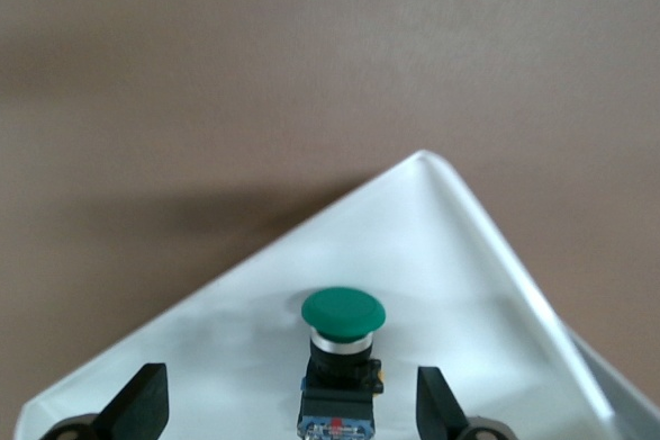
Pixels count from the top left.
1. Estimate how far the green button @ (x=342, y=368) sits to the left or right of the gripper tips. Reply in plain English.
To be in line with the green button @ (x=342, y=368), the fingertips should slide 1.9 cm to the right.
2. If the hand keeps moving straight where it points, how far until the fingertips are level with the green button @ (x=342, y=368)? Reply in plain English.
Moving straight along its axis, the tool tip reaches the level of the green button @ (x=342, y=368) after 4.5 cm.
